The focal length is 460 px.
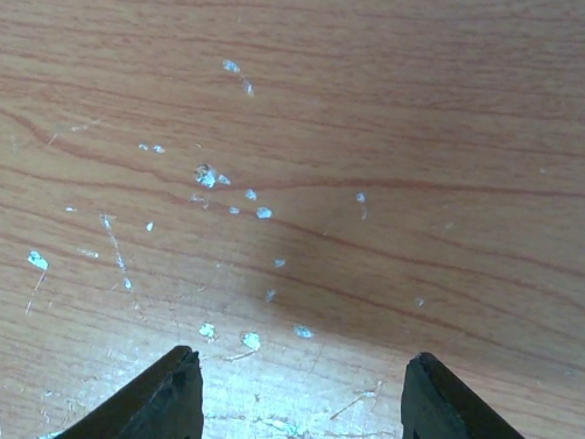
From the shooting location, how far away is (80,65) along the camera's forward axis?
0.117m

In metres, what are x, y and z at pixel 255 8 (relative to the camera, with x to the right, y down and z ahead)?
(-0.009, -0.050, 0.108)

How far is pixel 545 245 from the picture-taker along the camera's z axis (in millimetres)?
103

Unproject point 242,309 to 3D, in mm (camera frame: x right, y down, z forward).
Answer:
(-13, 23, 118)

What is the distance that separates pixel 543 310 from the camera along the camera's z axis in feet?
0.343

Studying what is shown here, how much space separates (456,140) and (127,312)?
9.5 centimetres

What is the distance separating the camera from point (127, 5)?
113 mm

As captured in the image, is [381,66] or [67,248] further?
[67,248]

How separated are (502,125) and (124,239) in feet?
0.321

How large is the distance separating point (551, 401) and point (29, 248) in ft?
0.462

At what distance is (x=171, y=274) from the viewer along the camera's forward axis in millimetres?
120

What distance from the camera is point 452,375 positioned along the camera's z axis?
78 mm

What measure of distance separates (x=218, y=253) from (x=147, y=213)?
22 millimetres

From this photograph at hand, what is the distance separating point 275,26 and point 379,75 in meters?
0.027

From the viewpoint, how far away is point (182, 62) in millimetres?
112

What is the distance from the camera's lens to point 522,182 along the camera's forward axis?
0.102 meters

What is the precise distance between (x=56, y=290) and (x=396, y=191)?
0.096 m

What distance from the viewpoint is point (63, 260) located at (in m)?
0.126

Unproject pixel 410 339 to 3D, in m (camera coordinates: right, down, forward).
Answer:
(0.029, 0.029, 0.111)

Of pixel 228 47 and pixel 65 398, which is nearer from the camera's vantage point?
pixel 228 47
